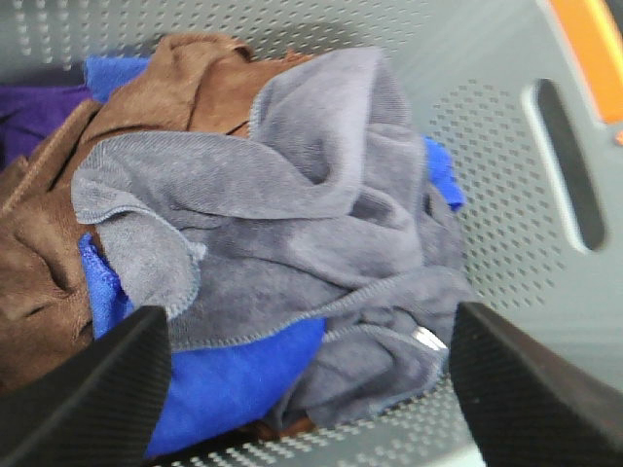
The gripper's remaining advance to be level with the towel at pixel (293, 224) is 149 mm.
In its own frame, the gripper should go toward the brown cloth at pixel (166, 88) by 80 mm left and 41 mm up.
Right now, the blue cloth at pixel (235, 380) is 152 mm from the gripper tips.
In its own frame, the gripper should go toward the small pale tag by 83 mm right and 123 mm down.
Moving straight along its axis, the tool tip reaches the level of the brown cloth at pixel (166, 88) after 187 mm.
